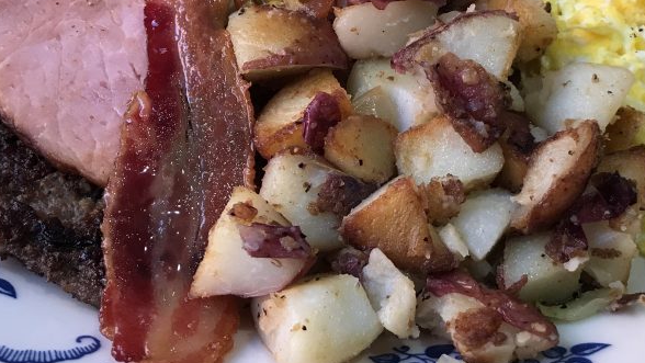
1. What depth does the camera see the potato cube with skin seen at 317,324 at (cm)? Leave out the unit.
28.9
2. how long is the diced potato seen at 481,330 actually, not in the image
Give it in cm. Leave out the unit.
3.1
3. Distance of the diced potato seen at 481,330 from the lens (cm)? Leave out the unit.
29.0
